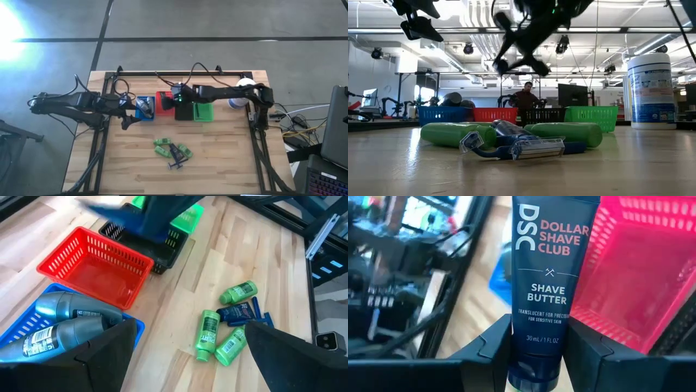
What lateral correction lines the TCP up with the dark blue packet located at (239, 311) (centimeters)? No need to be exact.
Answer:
12cm to the right
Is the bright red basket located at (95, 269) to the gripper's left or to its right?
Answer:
left
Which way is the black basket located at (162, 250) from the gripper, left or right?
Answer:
left
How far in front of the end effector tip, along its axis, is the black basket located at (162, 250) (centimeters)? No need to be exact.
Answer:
32cm
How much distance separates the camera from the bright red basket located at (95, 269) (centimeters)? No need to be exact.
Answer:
34cm
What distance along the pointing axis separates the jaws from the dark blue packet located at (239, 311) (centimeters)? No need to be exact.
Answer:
25cm
